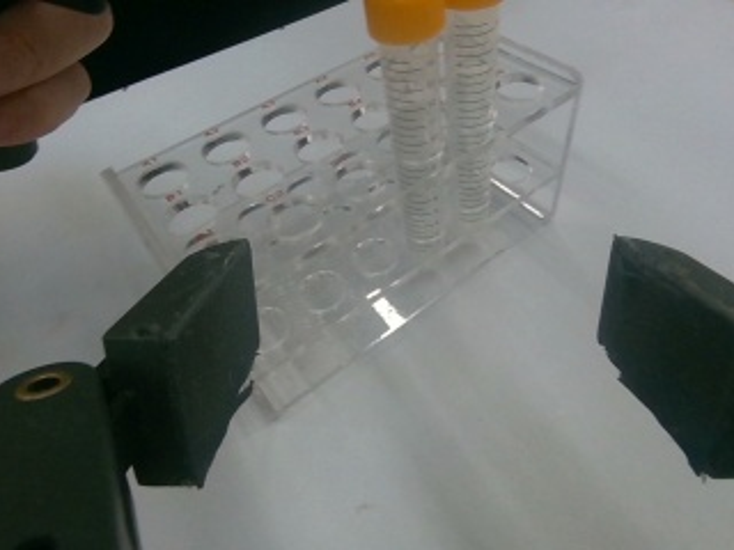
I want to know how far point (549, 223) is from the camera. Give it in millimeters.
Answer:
227 mm
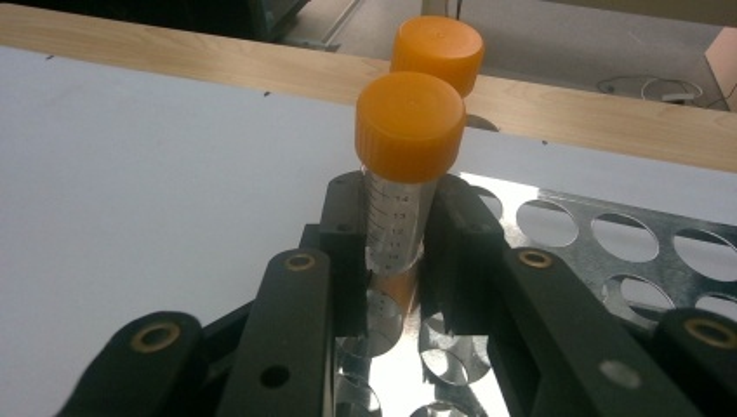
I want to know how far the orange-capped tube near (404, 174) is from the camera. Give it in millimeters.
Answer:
63 mm
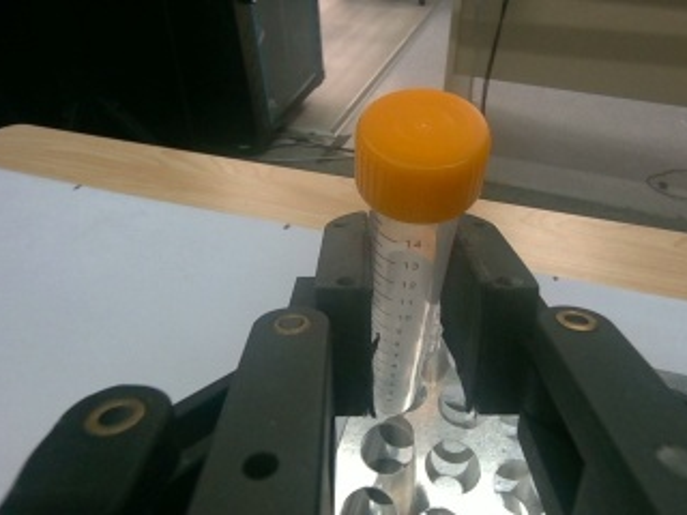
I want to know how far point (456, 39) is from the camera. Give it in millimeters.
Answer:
1336 mm
